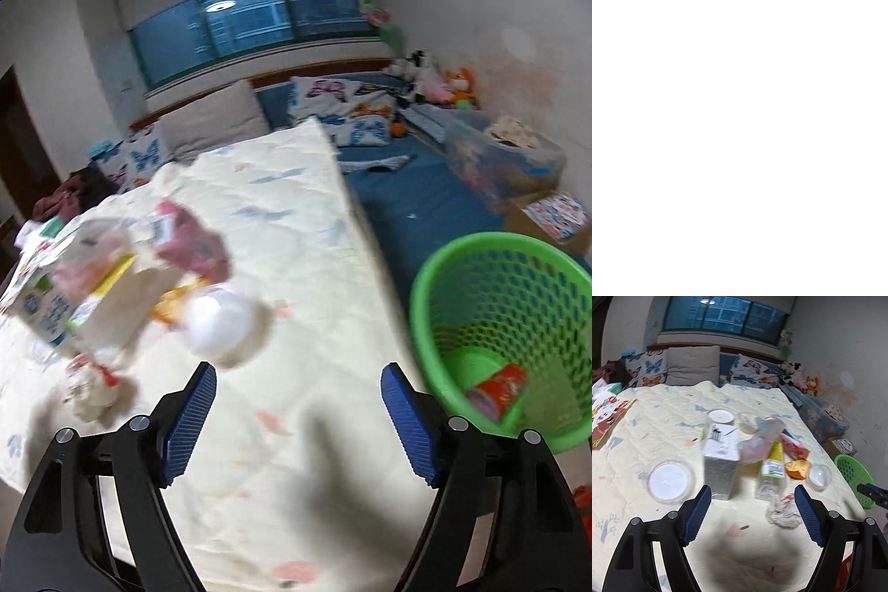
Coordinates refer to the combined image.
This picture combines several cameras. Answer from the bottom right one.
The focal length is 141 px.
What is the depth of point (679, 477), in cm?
22.9
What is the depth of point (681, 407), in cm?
38.5
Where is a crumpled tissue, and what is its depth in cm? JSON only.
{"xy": [782, 512], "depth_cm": 19.6}
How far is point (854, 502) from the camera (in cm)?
28.9
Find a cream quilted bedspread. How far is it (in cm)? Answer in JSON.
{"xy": [665, 423], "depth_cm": 31.9}
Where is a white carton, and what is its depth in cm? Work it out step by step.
Pixel: (721, 457)
Edge pixels: (704, 461), (738, 461)
Size in pixels = 738 - 704 = 34 px
True size ≈ 3.9 cm
Distance = focal length * true size / size in pixels = 141 * 3.9 / 34 = 16.2 cm
